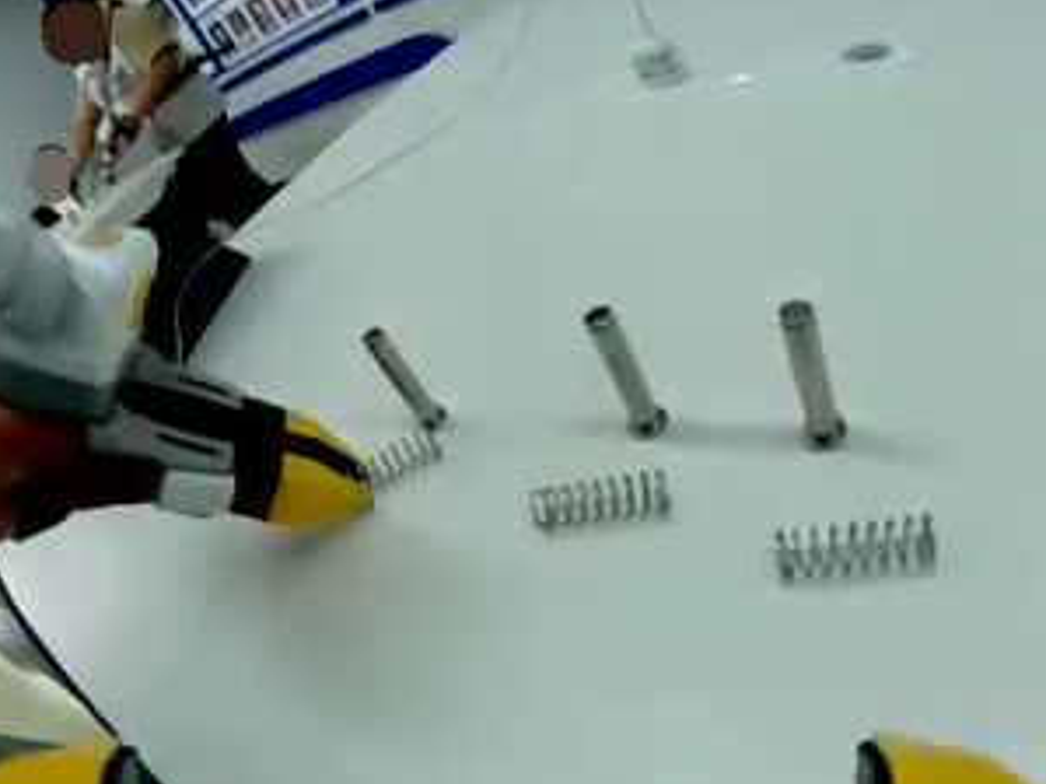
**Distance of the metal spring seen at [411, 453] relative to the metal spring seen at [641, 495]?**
I get 0.130 m.

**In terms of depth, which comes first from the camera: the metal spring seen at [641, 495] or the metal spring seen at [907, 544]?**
The metal spring seen at [907, 544], by the look of it.

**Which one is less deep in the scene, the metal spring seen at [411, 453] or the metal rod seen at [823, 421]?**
The metal rod is nearer the lens.

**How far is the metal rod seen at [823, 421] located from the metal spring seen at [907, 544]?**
0.057 m

